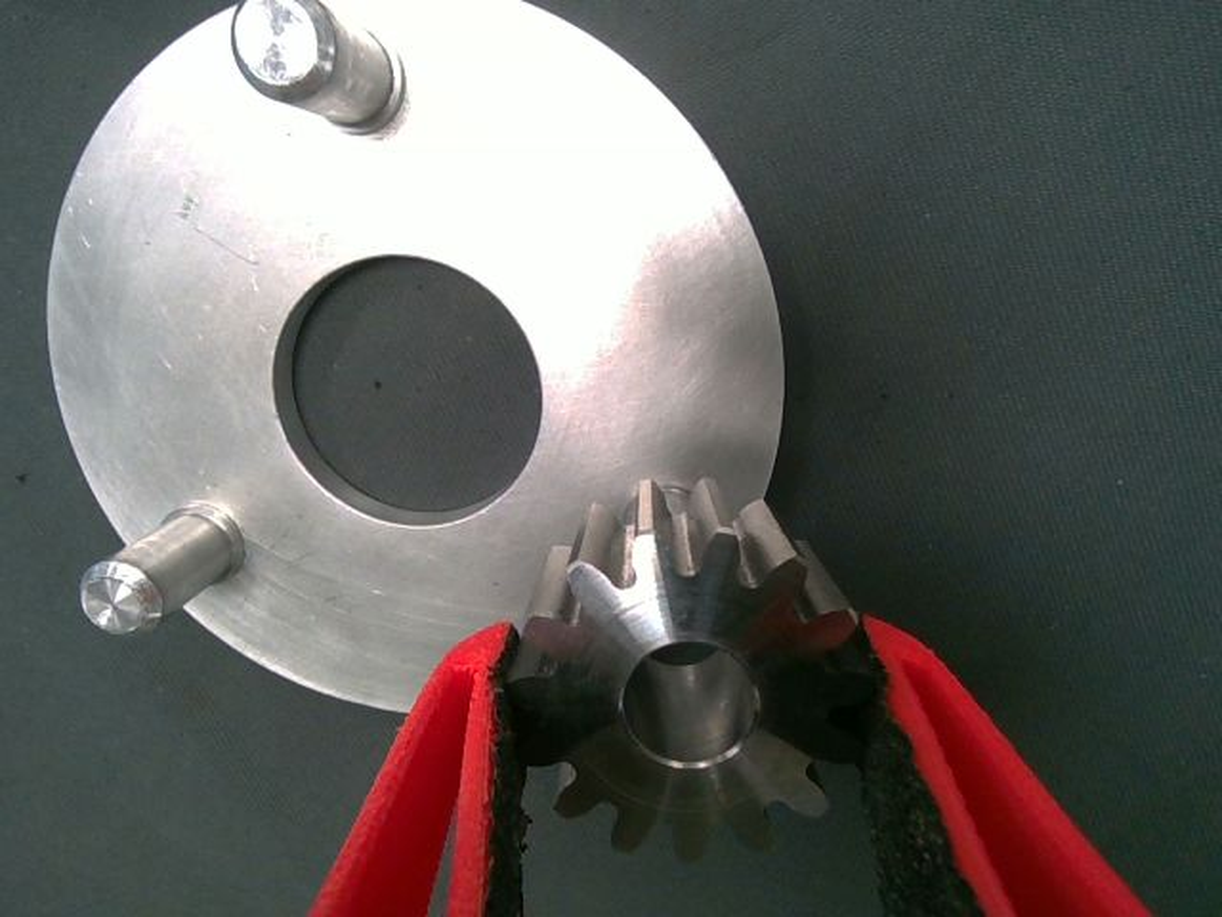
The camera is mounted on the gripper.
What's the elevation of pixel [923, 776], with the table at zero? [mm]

It's 76 mm up.

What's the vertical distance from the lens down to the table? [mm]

The camera is at 134 mm.

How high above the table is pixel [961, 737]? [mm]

Its height is 70 mm.

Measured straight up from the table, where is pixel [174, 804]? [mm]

Its height is 0 mm.

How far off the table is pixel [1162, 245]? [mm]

It's 0 mm up.

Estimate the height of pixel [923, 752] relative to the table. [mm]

It's 74 mm up.

